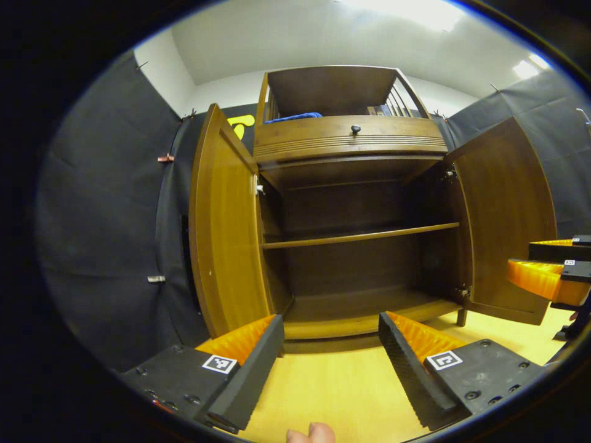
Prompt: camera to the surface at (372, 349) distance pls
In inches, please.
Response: 16.4 inches.

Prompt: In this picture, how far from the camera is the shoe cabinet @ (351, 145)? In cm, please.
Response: 46.4 centimetres.

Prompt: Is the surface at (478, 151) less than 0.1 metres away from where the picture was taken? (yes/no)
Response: No.

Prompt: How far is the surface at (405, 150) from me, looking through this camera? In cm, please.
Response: 43.8 centimetres.

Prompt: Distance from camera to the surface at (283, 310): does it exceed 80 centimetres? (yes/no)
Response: No.

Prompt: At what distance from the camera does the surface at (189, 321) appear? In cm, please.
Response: 82.4 centimetres.

